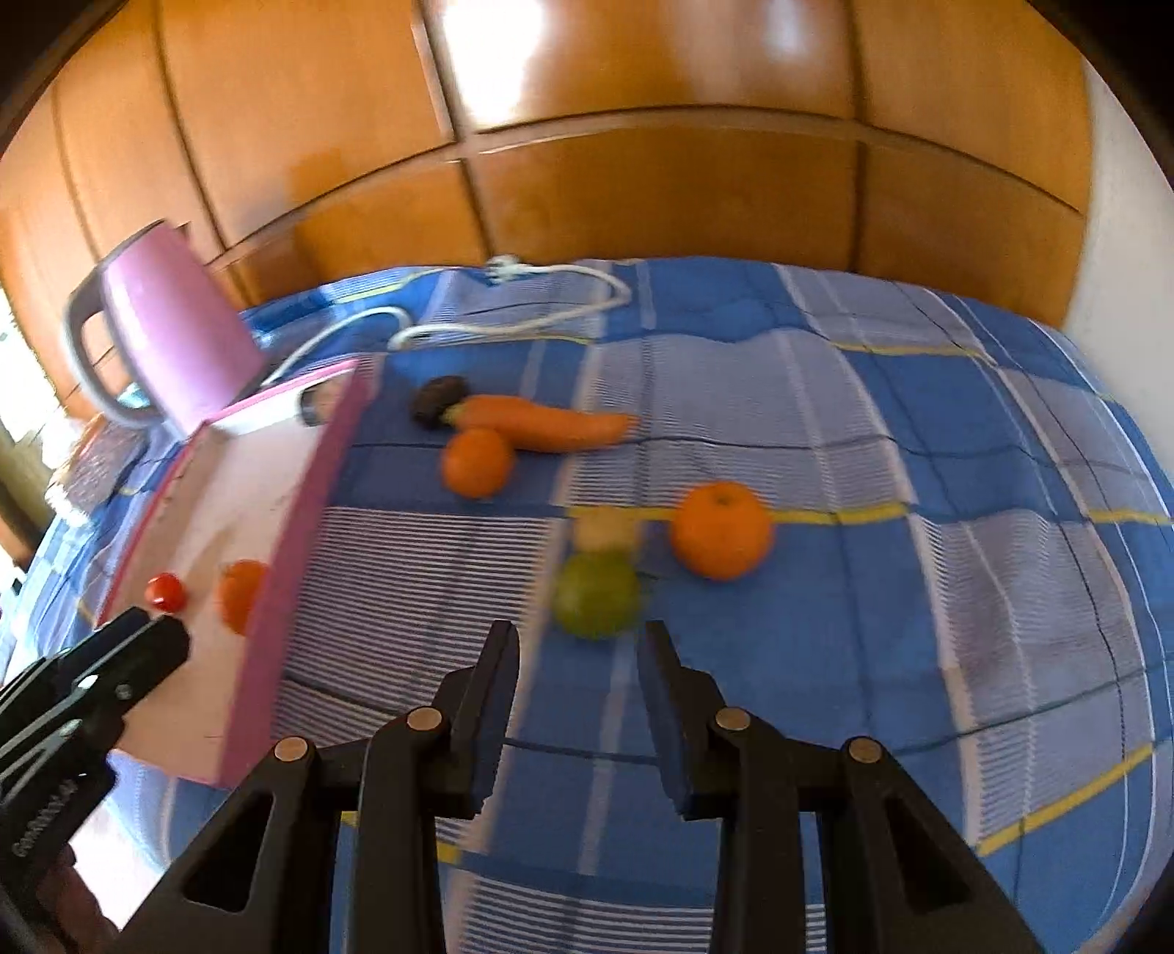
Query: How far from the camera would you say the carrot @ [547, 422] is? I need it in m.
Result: 0.232
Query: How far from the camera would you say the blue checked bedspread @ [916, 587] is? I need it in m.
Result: 0.150
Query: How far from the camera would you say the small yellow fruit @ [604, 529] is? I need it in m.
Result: 0.181
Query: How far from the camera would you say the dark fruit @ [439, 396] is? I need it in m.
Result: 0.264
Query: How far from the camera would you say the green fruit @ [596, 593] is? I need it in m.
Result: 0.153
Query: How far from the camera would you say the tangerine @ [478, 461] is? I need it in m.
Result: 0.215
